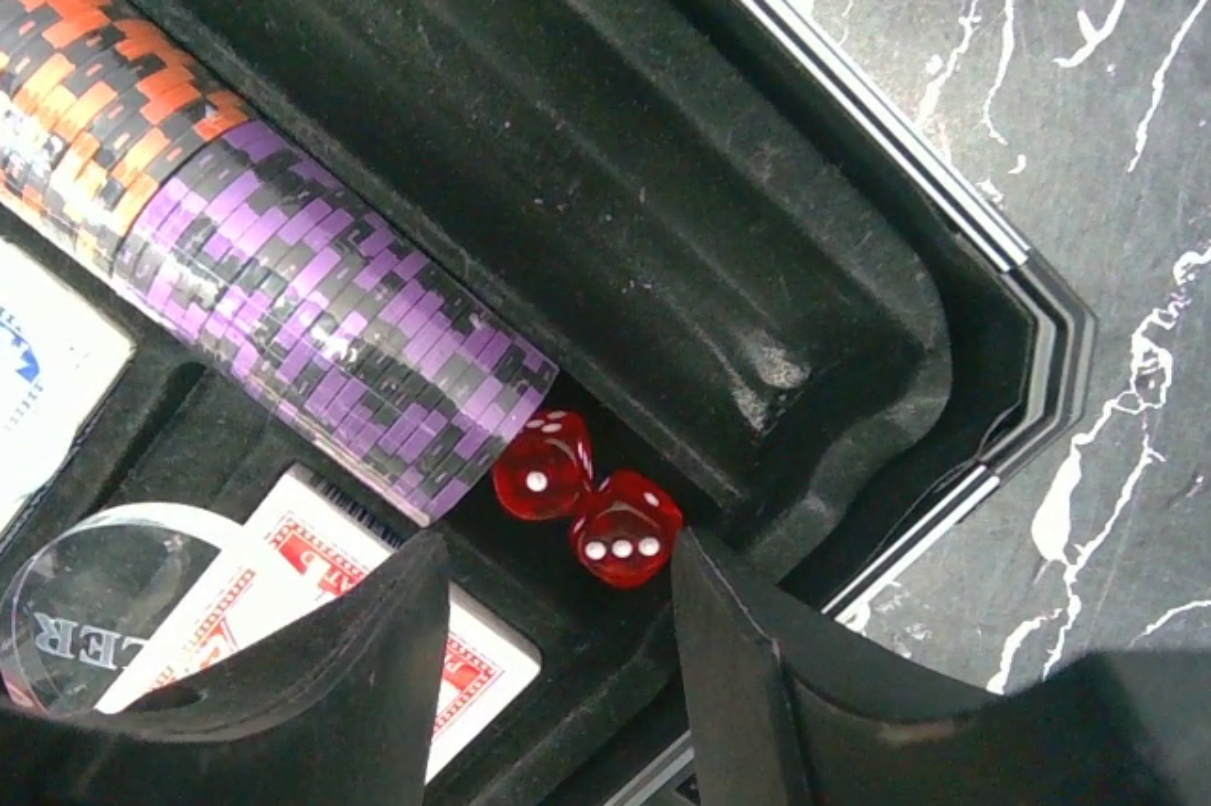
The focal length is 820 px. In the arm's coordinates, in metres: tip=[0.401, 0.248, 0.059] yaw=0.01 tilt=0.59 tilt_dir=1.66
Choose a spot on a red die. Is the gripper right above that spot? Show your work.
Red die: pixel (628, 524)
Where the gripper would land: (565, 512)
Gap right in the image ≈ 0.013 m
Gap up in the image ≈ -0.002 m
Image right, in the arm's axes = (cos(yaw), sin(yaw)) = (cos(0.01), sin(0.01)) = (1.000, 0.010)
Image up, in the arm's axes = (-sin(yaw), cos(yaw)) = (-0.010, 1.000)
Move = gap right · image right + gap up · image up = 0.013 · (1.000, 0.010) + (-0.002) · (-0.010, 1.000) = (0.013, -0.002) m
New position = tip + move = (0.401, 0.248) + (0.013, -0.002) = (0.414, 0.246) m
Distance to move = √(0.013² + (-0.002)²) = 0.013 m
Lined up (within 0.02 m)? 0.013 < 0.02, so yes
